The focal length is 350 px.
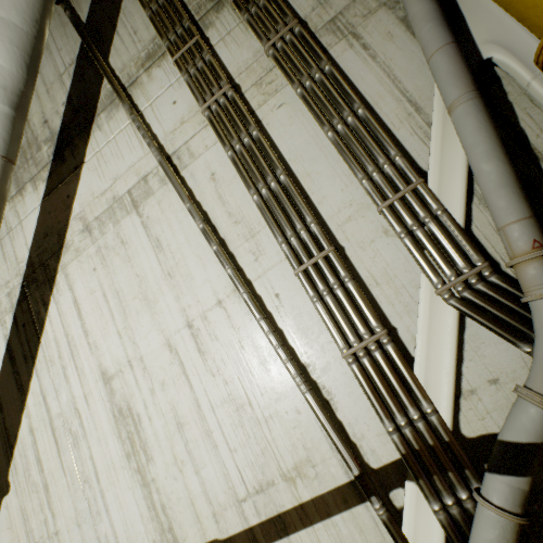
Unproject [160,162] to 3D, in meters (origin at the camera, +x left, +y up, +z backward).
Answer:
(1.26, 1.23, -3.99)

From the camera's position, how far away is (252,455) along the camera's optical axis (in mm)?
3196

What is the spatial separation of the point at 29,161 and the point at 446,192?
5521 mm

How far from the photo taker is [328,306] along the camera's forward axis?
3026mm

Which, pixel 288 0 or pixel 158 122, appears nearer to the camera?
pixel 288 0

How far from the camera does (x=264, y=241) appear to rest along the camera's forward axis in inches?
138

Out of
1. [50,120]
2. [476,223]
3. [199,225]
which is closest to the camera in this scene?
[476,223]

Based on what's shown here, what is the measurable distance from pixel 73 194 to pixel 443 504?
5.22 meters

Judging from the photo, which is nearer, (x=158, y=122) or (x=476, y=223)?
(x=476, y=223)

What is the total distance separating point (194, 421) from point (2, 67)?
403 cm

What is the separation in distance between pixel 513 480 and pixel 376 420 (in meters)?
0.97

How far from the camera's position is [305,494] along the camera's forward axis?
2.96m

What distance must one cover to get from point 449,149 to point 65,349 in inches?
184

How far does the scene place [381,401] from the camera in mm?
2744

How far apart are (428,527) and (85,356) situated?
386cm

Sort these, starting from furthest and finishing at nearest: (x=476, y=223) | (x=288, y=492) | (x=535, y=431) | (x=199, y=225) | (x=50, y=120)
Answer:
(x=50, y=120) > (x=199, y=225) > (x=288, y=492) > (x=476, y=223) > (x=535, y=431)

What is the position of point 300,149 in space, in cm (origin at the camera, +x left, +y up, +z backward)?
(-29, 122, -351)

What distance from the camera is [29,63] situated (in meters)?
3.74

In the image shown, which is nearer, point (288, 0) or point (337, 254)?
point (337, 254)

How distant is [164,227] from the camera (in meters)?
4.01

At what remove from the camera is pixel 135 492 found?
3.61 metres

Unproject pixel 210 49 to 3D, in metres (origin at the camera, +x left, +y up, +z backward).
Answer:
(0.71, 2.60, -4.16)

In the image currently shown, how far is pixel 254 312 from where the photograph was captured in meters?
3.26
